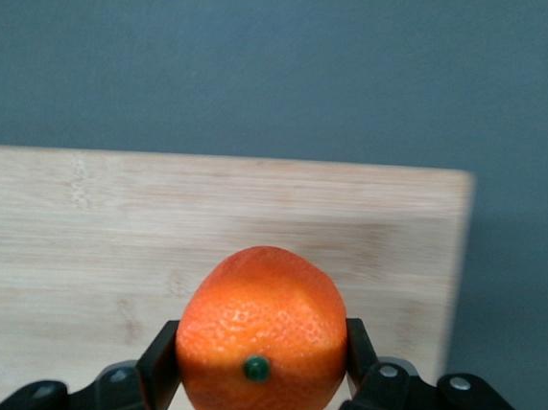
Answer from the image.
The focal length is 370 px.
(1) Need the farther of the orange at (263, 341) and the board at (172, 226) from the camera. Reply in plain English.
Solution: Probably the board.
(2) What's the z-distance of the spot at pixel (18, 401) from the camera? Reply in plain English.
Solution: I'd say 10.1 cm.
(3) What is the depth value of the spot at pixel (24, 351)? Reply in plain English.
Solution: The depth is 26.0 cm.
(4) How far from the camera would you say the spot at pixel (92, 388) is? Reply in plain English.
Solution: It's about 11.2 cm away.
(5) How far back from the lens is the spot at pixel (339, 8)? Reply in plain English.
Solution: Looks like 21.9 cm.
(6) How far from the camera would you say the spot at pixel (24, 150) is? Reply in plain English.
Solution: 23.0 cm or so.
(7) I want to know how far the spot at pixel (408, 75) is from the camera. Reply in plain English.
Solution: 22.5 cm.
